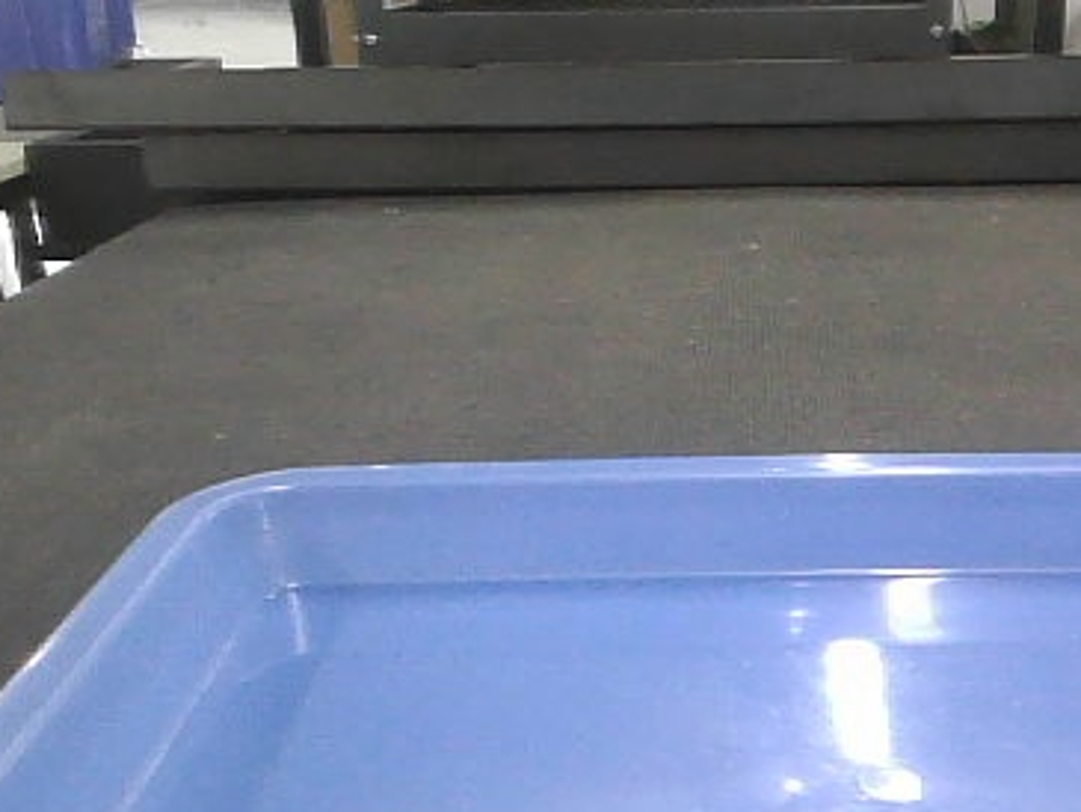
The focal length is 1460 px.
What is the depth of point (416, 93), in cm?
96.8
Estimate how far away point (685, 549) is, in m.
0.430
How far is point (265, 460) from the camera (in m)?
0.540
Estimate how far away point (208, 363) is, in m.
0.670
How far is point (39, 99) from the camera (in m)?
0.989
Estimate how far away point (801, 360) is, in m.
0.643
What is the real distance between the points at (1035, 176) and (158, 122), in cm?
59.9
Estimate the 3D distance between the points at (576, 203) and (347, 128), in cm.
16.4
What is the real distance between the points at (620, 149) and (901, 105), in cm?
19.0
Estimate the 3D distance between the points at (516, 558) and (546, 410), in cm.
16.9
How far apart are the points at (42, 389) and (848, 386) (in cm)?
35.3
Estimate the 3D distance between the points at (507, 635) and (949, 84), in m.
0.676
